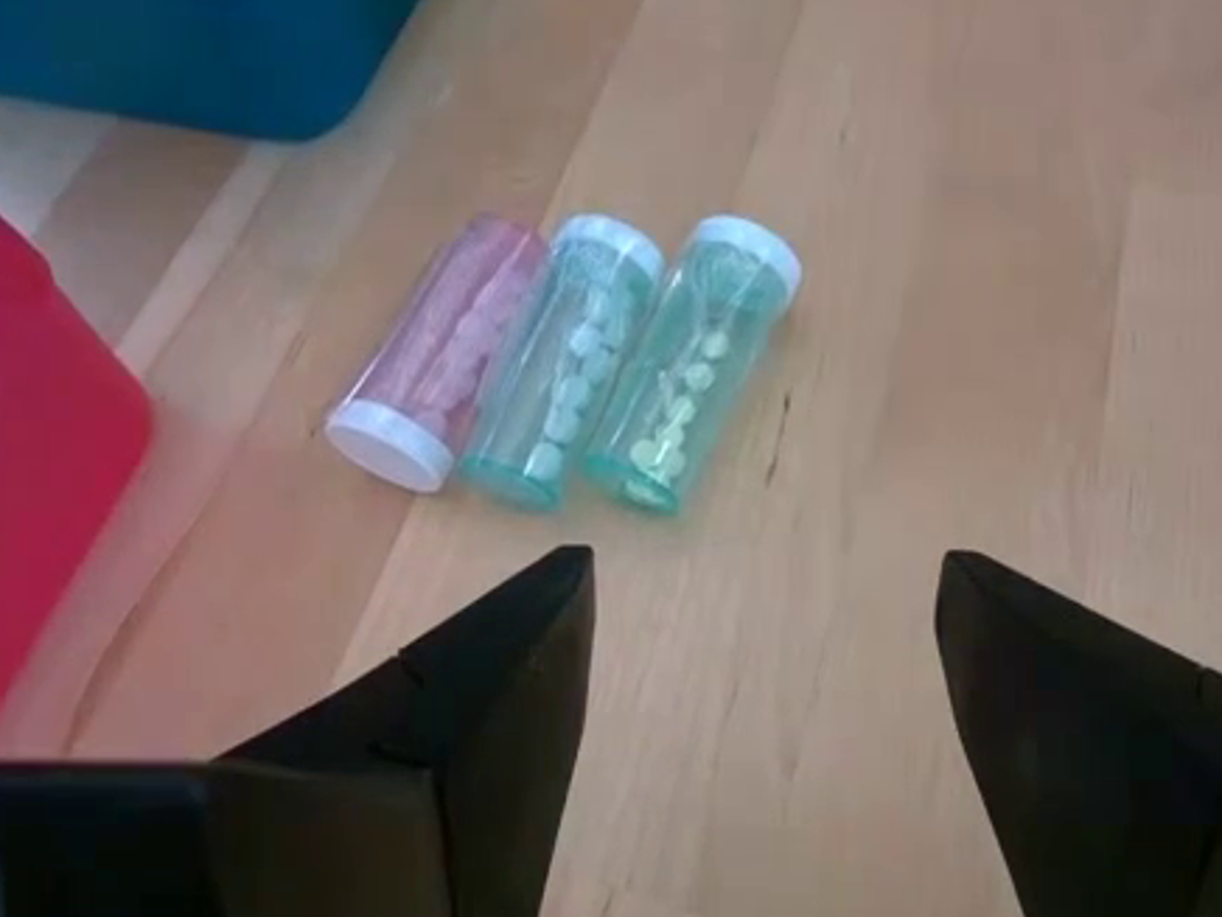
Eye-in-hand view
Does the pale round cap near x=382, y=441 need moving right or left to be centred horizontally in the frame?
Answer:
right
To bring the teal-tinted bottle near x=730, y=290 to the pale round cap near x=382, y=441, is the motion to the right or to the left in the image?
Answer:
left
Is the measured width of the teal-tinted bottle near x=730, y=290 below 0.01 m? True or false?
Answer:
false
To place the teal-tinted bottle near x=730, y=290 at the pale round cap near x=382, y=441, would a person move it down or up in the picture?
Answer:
down
